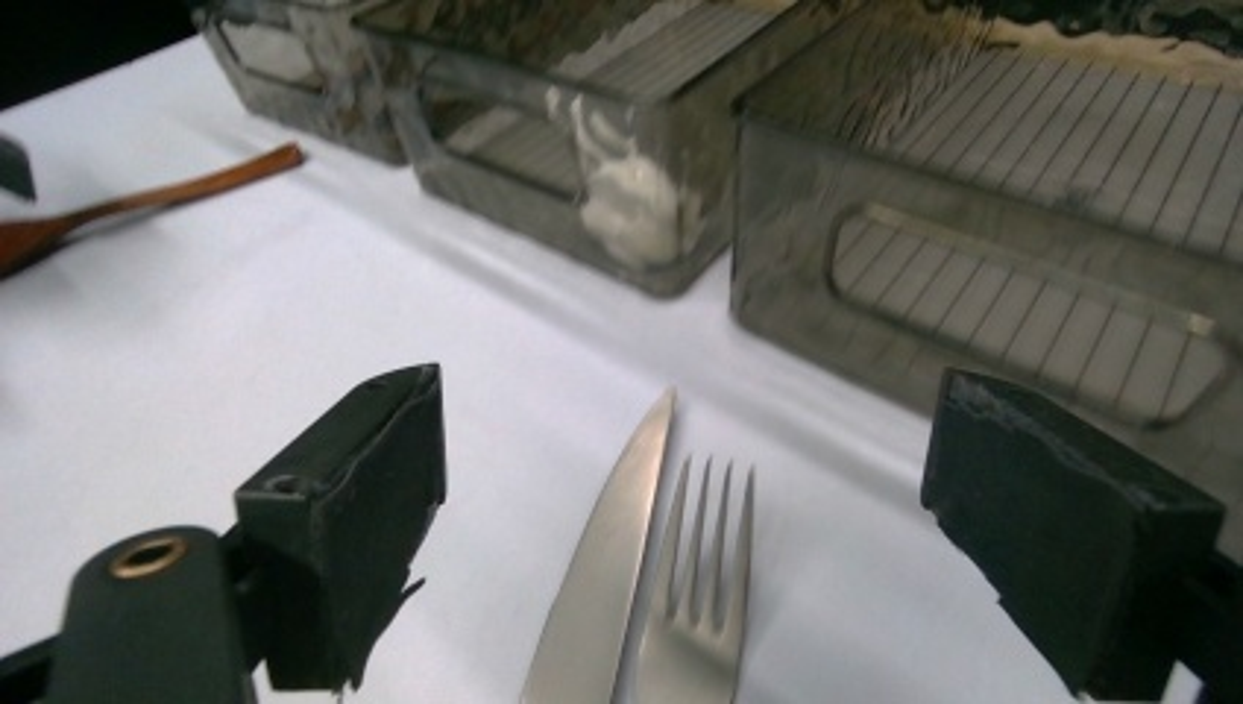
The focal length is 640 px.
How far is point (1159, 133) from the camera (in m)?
0.262
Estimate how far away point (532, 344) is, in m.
0.224
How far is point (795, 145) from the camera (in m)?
0.155
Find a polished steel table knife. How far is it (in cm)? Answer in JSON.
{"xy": [573, 676], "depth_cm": 14.9}
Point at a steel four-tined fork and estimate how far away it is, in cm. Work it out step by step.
Position in the image: (696, 617)
Edges: (655, 580), (745, 593)
Size in the image = sqrt((745 - 655)**2 + (593 - 580)**2) = 91 px
Actual size ~ 2.2 cm
Distance from the camera = focal length * actual size / size in the image = 640 * 2.2 / 91 = 15.5 cm
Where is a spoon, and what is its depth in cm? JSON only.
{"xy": [57, 227], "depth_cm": 29.8}
